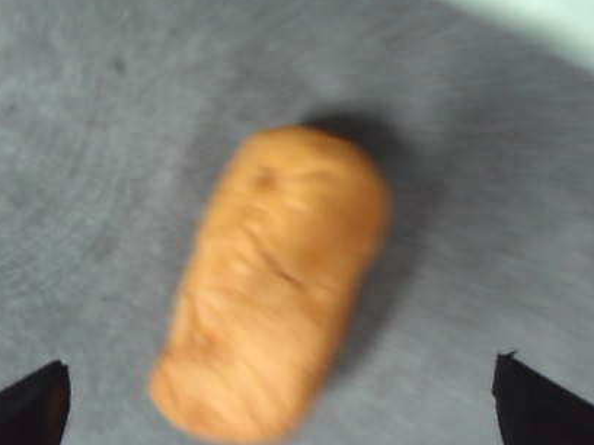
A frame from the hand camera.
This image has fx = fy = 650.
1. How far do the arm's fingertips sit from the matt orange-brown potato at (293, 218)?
roughly 52 mm
